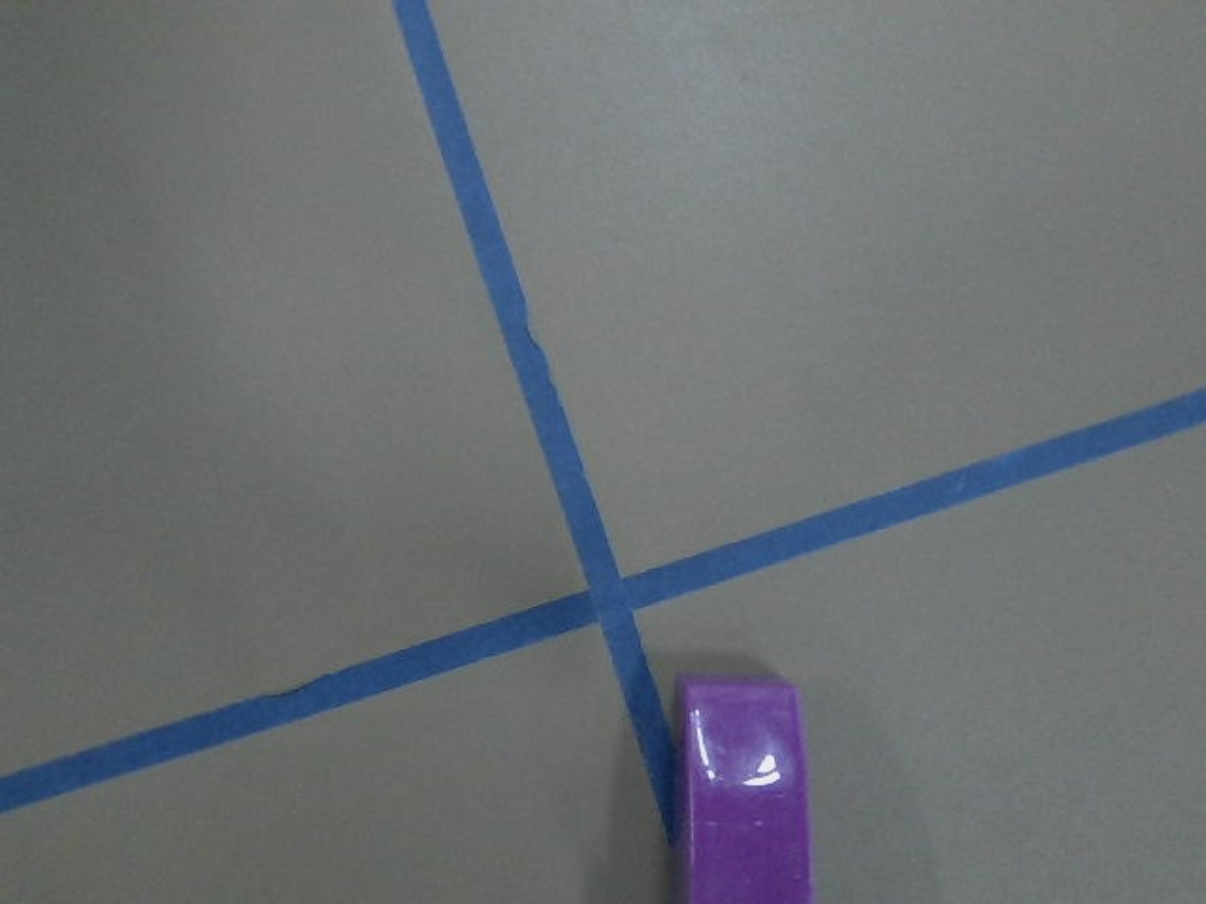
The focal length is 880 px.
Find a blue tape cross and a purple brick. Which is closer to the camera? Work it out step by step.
Blue tape cross: pixel (609, 594), depth ≈ 25.8 cm
Purple brick: pixel (743, 790), depth ≈ 22.6 cm
Compare the depths: 22.6 < 25.8
Answer: purple brick
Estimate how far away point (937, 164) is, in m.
0.27
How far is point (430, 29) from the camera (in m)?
0.27
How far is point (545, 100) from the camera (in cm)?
27.0
